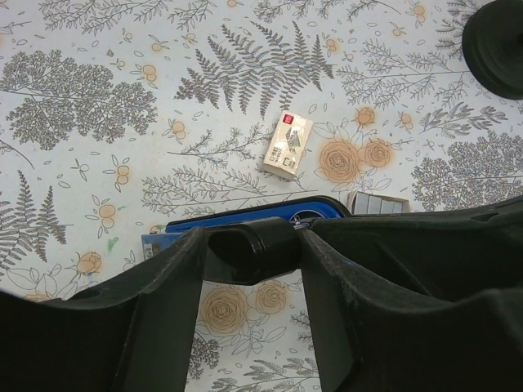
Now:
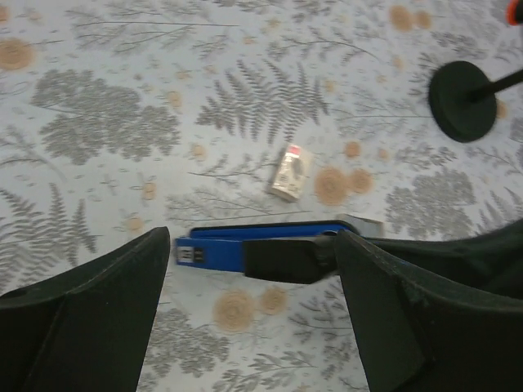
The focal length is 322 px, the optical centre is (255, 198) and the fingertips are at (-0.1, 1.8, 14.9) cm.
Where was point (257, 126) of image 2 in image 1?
[247, 96]
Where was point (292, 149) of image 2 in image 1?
[284, 117]
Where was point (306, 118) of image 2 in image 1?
[306, 84]
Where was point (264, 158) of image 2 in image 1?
[255, 131]
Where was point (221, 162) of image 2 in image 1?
[205, 139]
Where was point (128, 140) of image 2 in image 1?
[100, 120]
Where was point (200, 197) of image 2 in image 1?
[181, 179]
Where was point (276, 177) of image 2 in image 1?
[269, 152]
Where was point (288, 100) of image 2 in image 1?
[283, 64]
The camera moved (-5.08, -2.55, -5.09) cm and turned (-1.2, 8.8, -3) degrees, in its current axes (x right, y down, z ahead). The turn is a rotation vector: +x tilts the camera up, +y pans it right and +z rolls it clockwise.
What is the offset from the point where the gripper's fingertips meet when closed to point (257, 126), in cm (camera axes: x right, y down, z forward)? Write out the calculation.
In image 1: (247, 96)
Lens distortion: small
With the camera's turn undone = (247, 96) rotated by (1.2, -8.8, 3) degrees = (202, 85)
Shift in x = 202 - 257 = -55 px
Pixels from centre = 202 - 255 = -53 px
Depth = (focal length * move right - pixels from centre * move ahead) / shift = (322 * (-5.08) - (-53) * (-5.09)) / (-55) = (-1635.76 - 269.77) / (-55) = -1905.53 / (-55) = 34.6 cm
Right of the camera ≈ 0.3 cm
Down from the camera ≈ -7.9 cm
From the fingertips = (right, down, depth) - fingertips = (0.3, -7.9, 34.6) - (-0.1, 1.8, 14.9) = (0.4, -9.7, 19.7) cm
Between the fingers? no
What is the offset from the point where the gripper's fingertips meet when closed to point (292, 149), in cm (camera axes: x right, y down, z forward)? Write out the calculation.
In image 1: (284, 117)
Lens distortion: small
With the camera's turn undone = (284, 117) rotated by (1.2, -8.8, 3) degrees = (239, 110)
Shift in x = 239 - 292 = -53 px
Pixels from centre = 239 - 255 = -16 px
Depth = (focal length * move right - pixels from centre * move ahead) / shift = (322 * (-5.08) - (-16) * (-5.09)) / (-53) = (-1635.76 - 81.44) / (-53) = -1717.2 / (-53) = 32.4 cm
Right of the camera ≈ 3.7 cm
Down from the camera ≈ -5.1 cm
From the fingertips = (right, down, depth) - fingertips = (3.7, -5.1, 32.4) - (-0.1, 1.8, 14.9) = (3.8, -6.9, 17.5) cm
Between the fingers? no
